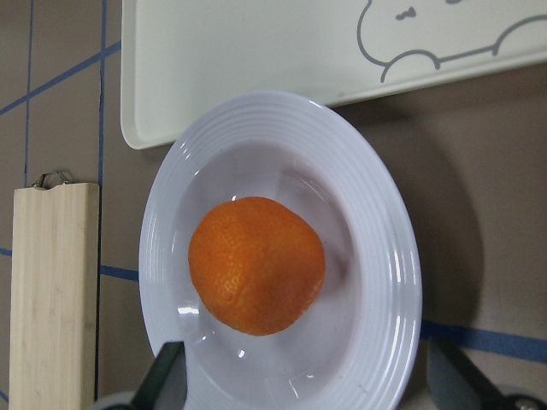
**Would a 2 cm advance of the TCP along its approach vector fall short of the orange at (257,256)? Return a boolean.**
True

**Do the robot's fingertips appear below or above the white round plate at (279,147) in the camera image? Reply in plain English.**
The robot's fingertips appear below the white round plate at (279,147) in the camera image.

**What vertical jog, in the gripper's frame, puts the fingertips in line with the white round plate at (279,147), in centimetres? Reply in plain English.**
The TCP, moving up or down in the tool frame to center on the white round plate at (279,147), needs to go 8.5 cm up.

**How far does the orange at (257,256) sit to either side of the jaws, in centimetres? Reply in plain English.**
Centering the tool tip on the orange at (257,256) calls for a sideways translation of 2.1 cm left.

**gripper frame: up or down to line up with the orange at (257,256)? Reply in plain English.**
In gripper coordinates, the vertical direction toward the orange at (257,256) is up.

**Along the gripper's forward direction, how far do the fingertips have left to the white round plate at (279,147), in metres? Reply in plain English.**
The fingertips would come level with the white round plate at (279,147) after a forward move of 0.076 m.

